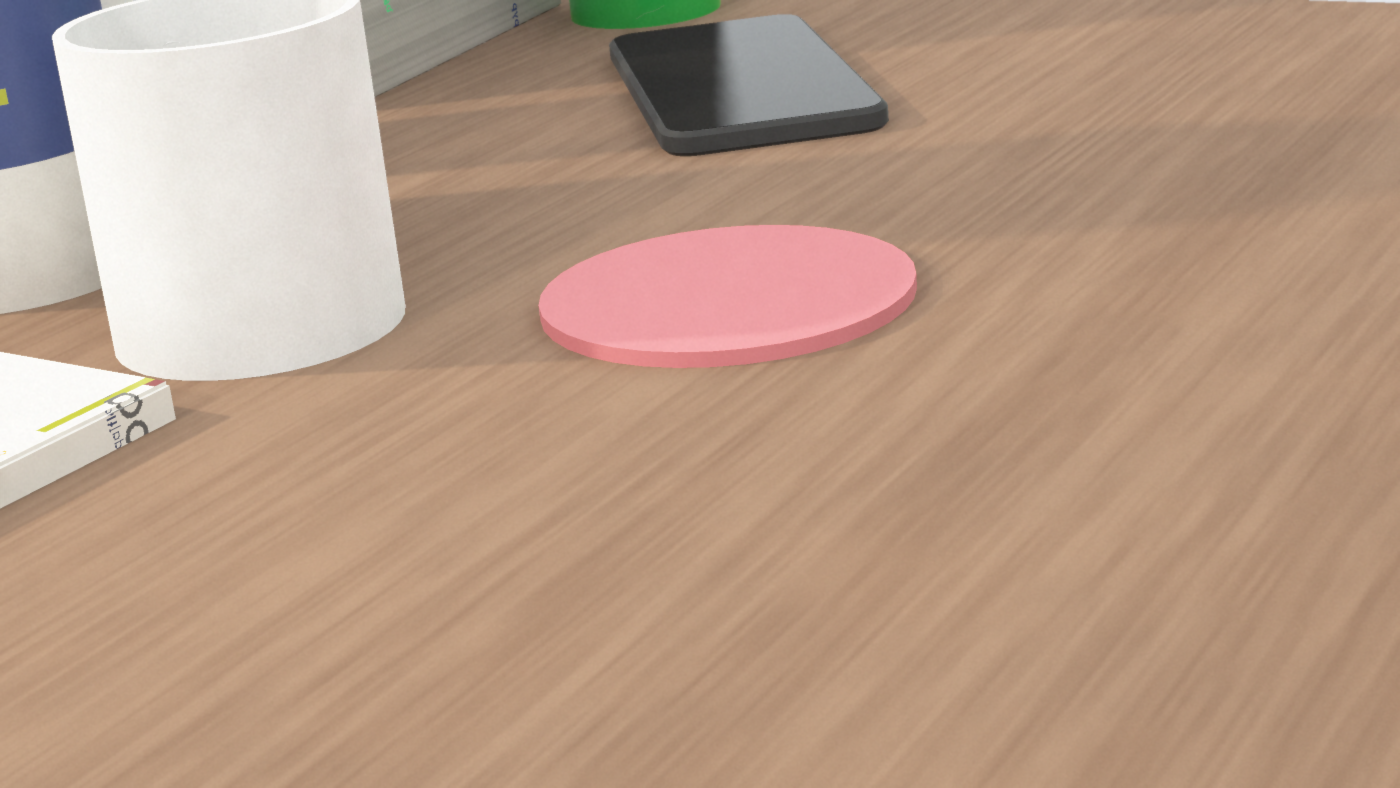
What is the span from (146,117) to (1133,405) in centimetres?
24.0

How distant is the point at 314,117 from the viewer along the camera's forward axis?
0.55m

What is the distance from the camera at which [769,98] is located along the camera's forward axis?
741 mm

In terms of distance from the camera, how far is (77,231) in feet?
2.08

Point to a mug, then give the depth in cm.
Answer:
[232,183], 54.8 cm

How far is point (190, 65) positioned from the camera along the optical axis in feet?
1.76

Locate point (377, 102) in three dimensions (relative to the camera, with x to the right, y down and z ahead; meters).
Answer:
(-0.116, -0.105, 0.820)

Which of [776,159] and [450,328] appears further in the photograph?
[776,159]

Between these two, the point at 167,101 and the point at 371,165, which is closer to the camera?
the point at 167,101

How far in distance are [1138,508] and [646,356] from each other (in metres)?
0.14

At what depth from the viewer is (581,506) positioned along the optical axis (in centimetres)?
47.5

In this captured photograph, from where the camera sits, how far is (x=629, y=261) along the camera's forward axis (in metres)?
0.61

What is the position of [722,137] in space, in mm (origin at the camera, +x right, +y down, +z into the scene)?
(7, -80, 713)

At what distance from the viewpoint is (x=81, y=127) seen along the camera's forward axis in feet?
1.83

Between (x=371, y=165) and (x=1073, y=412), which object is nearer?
(x=1073, y=412)

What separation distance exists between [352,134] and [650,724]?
0.23 metres

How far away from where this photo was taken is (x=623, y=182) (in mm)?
696

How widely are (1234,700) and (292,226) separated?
275 mm
